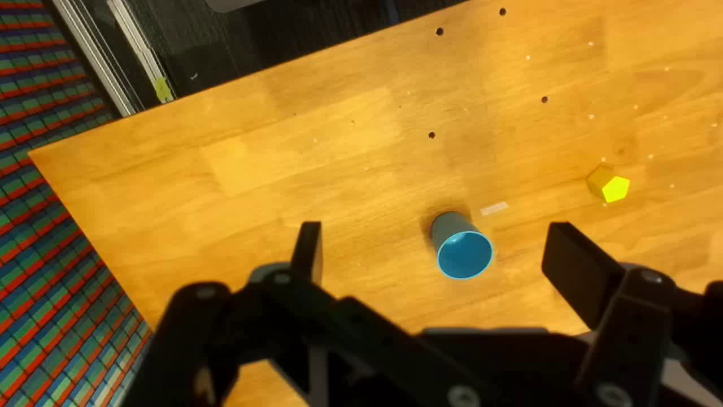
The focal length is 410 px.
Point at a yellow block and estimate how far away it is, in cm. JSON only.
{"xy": [614, 188], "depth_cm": 62.1}
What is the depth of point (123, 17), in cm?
109.3
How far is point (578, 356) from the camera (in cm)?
8.7
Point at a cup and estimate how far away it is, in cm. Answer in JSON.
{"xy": [464, 255], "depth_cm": 64.2}
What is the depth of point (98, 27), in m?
1.101
